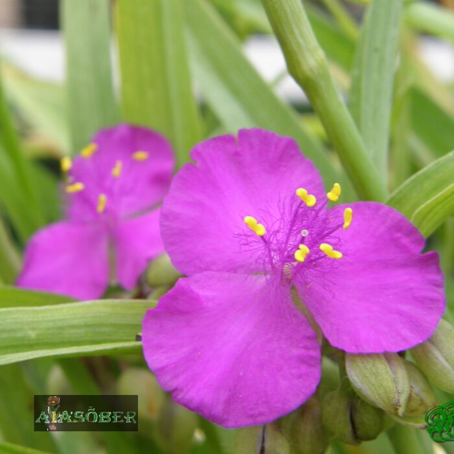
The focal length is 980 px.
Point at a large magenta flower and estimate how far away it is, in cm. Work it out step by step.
Position in the image: (262, 279)
Opposite edges: (143, 336), (410, 225)
Size in pixels = √((410 - 143)² + (336 - 225)²) = 289 px
True size ≈ 3.5 cm
Distance = focal length · true size / size in pixels = 980 · 3.5 / 289 = 11.9 cm
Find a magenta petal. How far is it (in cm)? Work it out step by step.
Position in the image: (232, 348)
Opposite edges: (146, 314), (318, 382)
Size in pixels = √((318 - 146)² + (382 - 314)²) = 185 px
True size ≈ 2.2 cm
Distance = focal length · true size / size in pixels = 980 · 2.2 / 185 = 11.7 cm
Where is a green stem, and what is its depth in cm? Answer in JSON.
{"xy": [405, 440], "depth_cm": 12.6}
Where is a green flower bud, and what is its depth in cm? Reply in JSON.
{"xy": [380, 380], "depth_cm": 11.2}
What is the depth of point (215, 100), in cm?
17.8
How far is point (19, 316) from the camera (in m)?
0.12
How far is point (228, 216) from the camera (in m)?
0.12
